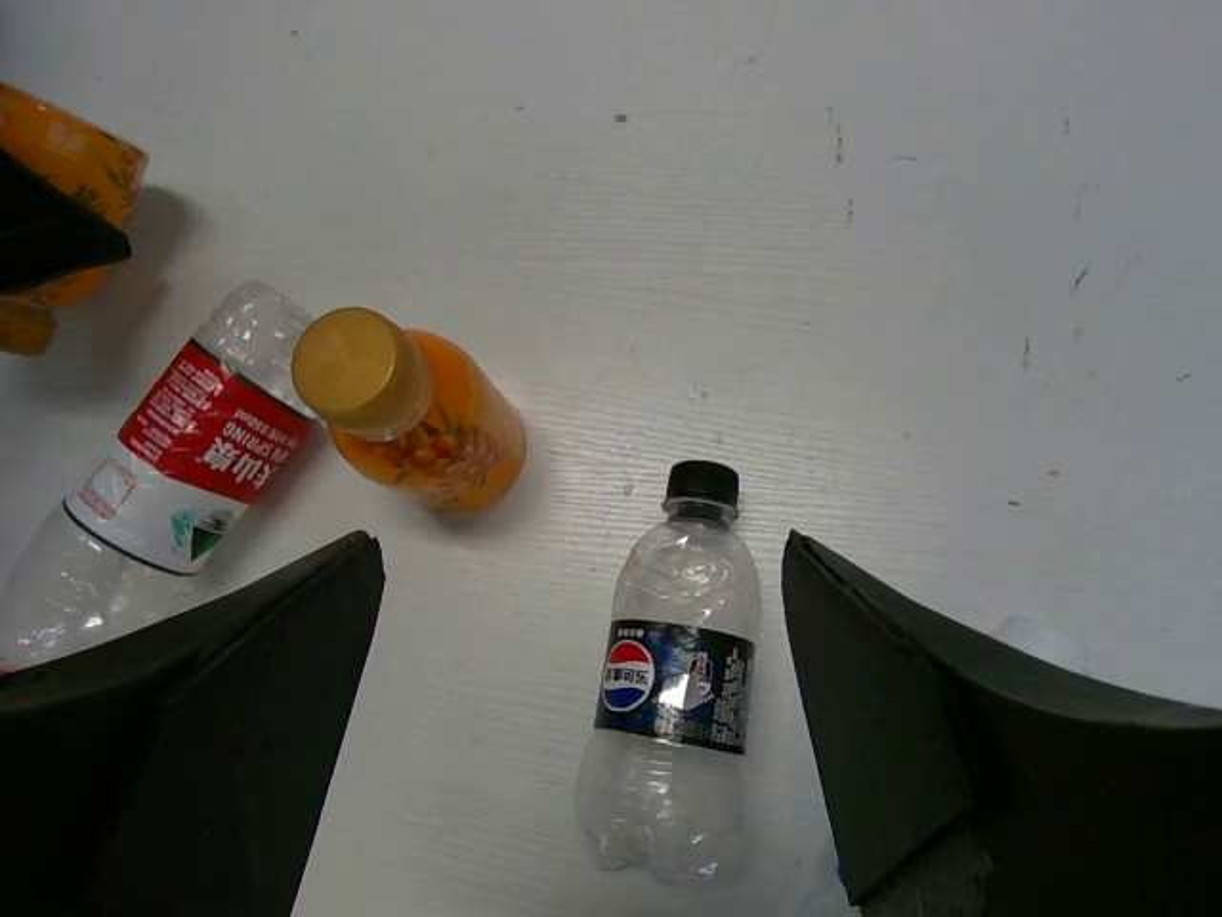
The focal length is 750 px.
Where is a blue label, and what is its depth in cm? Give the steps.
Location: (676, 682)
Endpoints: (604, 671), (747, 696)
Apparent size = √((747 − 604)² + (696 − 671)²) = 145 px
Physical size ≈ 5.3 cm
Distance from the camera = focal length × physical size / apparent size = 750 × 5.3 / 145 = 27.4 cm
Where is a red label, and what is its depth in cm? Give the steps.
Location: (205, 428)
Endpoints: (179, 481), (247, 382)
Apparent size = √((247 − 179)² + (481 − 382)²) = 120 px
Physical size ≈ 5.1 cm
Distance from the camera = focal length × physical size / apparent size = 750 × 5.1 / 120 = 31.9 cm
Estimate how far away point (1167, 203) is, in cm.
33.8
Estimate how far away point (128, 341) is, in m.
0.399
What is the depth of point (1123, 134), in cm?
34.8
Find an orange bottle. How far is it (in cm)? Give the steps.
Location: (413, 415)
Endpoints: (374, 477), (443, 339)
Apparent size = √((443 − 374)² + (477 − 339)²) = 154 px
Physical size ≈ 5.8 cm
Distance from the camera = focal length × physical size / apparent size = 750 × 5.8 / 154 = 28.2 cm
